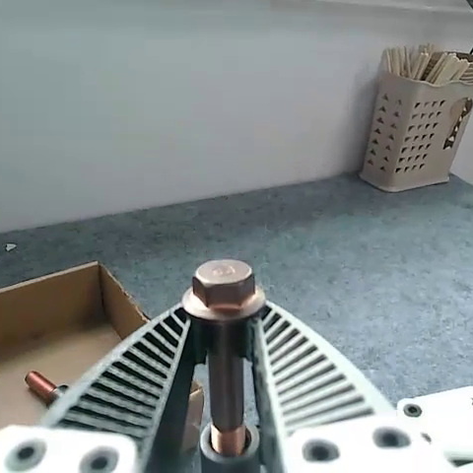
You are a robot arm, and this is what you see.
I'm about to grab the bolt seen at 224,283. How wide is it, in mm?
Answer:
roughly 17 mm
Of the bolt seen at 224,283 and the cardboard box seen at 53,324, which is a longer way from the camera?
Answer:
The cardboard box is more distant.
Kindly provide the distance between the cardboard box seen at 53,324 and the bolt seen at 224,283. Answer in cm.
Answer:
Just about 27.7 cm.
